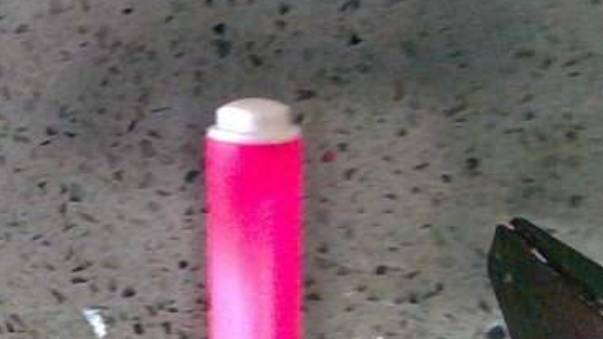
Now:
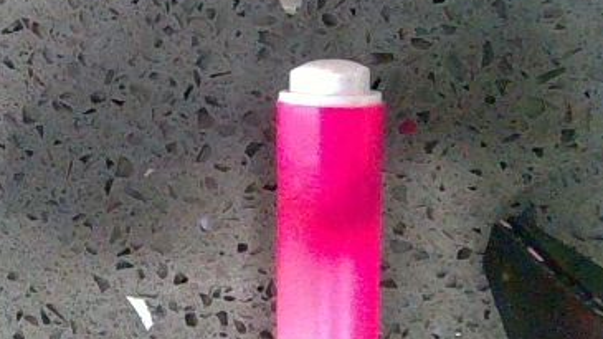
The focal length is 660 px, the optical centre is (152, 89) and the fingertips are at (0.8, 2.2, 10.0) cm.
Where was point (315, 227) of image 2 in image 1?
[240, 249]
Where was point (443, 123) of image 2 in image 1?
[360, 152]
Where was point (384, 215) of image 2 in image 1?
[305, 237]
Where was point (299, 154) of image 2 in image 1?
[225, 185]
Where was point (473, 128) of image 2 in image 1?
[388, 157]
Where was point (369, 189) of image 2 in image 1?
[287, 215]
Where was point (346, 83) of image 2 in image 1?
[263, 122]
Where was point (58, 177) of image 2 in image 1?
[19, 201]
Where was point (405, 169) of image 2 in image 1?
[327, 194]
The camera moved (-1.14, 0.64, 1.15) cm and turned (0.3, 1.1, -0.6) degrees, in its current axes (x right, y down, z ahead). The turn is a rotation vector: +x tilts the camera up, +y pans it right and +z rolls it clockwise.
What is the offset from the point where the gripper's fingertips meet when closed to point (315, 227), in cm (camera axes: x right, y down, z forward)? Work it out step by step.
In image 1: (240, 249)
Lens distortion: small
With the camera's turn undone = (240, 249) rotated by (-0.3, -1.1, 0.6) degrees = (226, 253)
Shift in x = 226 - 315 = -89 px
Pixels from centre = 226 - 152 = 74 px
Depth = (focal length * move right - pixels from centre * move ahead) / shift = (660 * (-1.14) - 74 * 1.15) / (-89) = (-752.4 - 85.1) / (-89) = -837.5 / (-89) = 9.4 cm
Right of the camera = (x - centre x) * depth / focal length = (315 - 152) * 9.4 / 660 = 2.3 cm
Down from the camera = (y - centre y) * depth / focal length = (227 - 89) * 9.4 / 660 = 2.0 cm
From the fingertips = (right, down, depth) - fingertips = (2.3, 2.0, 9.4) - (0.8, 2.2, 10.0) = (1.5, -0.2, -0.6) cm
Between the fingers? yes
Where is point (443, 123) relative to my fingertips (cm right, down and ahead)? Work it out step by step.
In image 1: (360, 152)
Lens distortion: small
With the camera's turn undone = (360, 152) rotated by (-0.3, -1.1, 0.6) degrees = (346, 157)
Shift in x = 346 - 443 = -97 px
Pixels from centre = 346 - 152 = 194 px
Depth = (focal length * move right - pixels from centre * move ahead) / shift = (660 * (-1.14) - 194 * 1.15) / (-97) = (-752.4 - 223.1) / (-97) = -975.5 / (-97) = 10.1 cm
Right of the camera = (x - centre x) * depth / focal length = (443 - 152) * 10.1 / 660 = 4.5 cm
Down from the camera = (y - centre y) * depth / focal length = (123 - 89) * 10.1 / 660 = 0.5 cm
From the fingertips = (right, down, depth) - fingertips = (4.5, 0.5, 10.1) - (0.8, 2.2, 10.0) = (3.7, -1.7, 0.1) cm
Between the fingers? maybe
